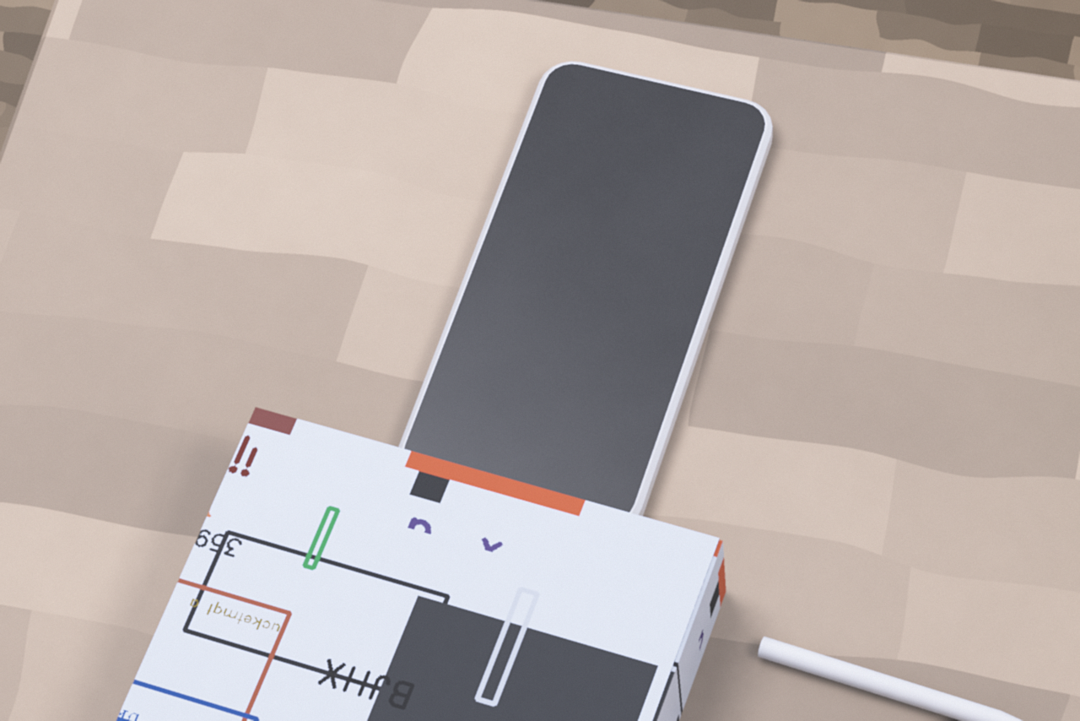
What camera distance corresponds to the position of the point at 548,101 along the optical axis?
1.06 m

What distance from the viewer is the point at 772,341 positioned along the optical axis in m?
1.03

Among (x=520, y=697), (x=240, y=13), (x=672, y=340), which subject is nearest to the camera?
(x=520, y=697)

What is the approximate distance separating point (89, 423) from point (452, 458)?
0.353 ft

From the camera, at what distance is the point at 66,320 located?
104.9 centimetres

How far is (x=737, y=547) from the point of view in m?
1.00

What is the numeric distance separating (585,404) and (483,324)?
0.04m

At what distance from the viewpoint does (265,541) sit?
0.97 m

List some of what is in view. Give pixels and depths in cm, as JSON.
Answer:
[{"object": "phone", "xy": [592, 284], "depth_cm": 103.3}]

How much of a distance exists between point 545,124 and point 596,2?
1.19m

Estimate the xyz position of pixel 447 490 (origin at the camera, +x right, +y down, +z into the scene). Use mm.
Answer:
(-25, 35, 977)

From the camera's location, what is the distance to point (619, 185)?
3.442 ft

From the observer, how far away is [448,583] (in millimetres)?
963

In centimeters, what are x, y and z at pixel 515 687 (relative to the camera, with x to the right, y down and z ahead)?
(-0.6, 8.6, 94.6)

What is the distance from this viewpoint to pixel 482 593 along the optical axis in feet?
3.15

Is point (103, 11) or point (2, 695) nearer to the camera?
point (2, 695)

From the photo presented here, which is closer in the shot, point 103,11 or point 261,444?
point 261,444

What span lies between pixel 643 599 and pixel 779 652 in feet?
0.14
